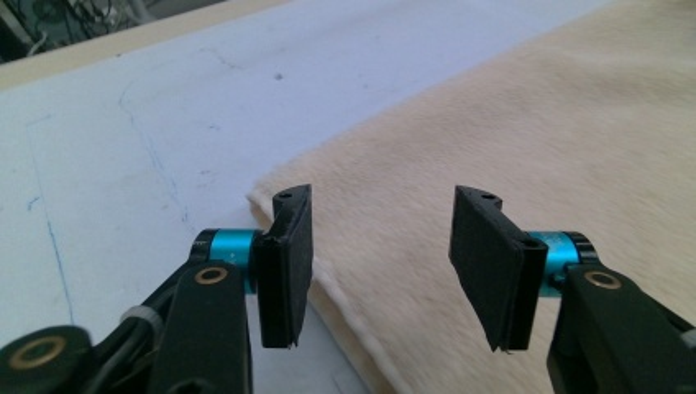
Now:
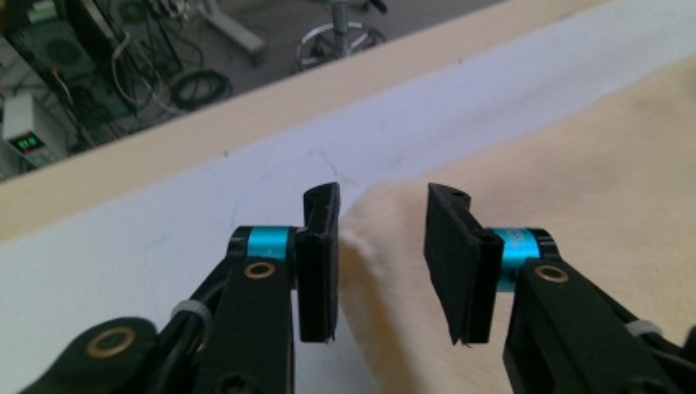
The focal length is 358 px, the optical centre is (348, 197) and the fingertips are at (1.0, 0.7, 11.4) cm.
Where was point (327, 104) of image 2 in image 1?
[221, 20]
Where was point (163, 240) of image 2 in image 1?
[48, 118]
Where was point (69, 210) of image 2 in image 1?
out of view
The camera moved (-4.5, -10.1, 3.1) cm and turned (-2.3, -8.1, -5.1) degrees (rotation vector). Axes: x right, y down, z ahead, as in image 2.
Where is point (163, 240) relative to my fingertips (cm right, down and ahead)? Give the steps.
In image 1: (48, 118)
Lens distortion: small
With the camera's turn undone = (48, 118) rotated by (2.3, 8.1, 5.1) degrees = (131, 89)
Disparity in y = 89 - 240 = -151 px
Pixels from centre = 89 - 197 = -108 px
Depth = (focal length * move down - pixels from centre * move ahead) / disparity = (358 * (-10.1) - (-108) * 3.1) / (-151) = (-3615.8 - (-334.8)) / (-151) = -3281 / (-151) = 21.7 cm
Right of the camera = (x - centre x) * depth / focal length = (163 - 348) * 21.7 / 358 = -11.2 cm
Down from the camera = (y - centre y) * depth / focal length = (240 - 197) * 21.7 / 358 = 2.6 cm
Offset = (right, down, depth) - fingertips = (-11.2, 2.6, 21.7) - (1.0, 0.7, 11.4) = (-12.2, 1.9, 10.3) cm
Would closing now pinch that exact spot? no
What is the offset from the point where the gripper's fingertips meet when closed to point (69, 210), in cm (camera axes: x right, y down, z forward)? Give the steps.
In image 1: out of view, so can't triangulate
Depth ≈ 23.2 cm
Right of the camera ≈ -18.3 cm
Down from the camera ≈ 0.9 cm
Offset = (right, down, depth) - fingertips = (-18.3, 0.9, 23.2) - (1.0, 0.7, 11.4) = (-19.3, 0.2, 11.8) cm
Would closing now pinch that exact spot? no
